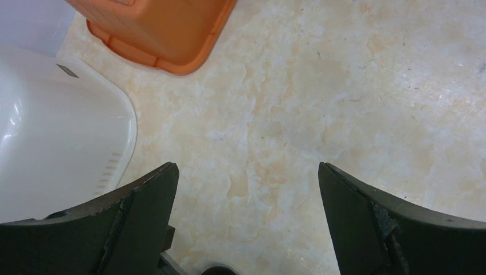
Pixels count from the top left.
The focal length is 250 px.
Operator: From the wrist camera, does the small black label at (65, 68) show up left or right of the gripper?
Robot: left
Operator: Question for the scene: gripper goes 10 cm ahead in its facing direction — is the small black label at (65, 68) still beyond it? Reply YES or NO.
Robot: YES
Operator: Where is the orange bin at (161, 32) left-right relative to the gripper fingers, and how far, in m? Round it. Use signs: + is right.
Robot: -0.10
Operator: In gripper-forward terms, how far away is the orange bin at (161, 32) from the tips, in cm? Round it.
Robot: 21
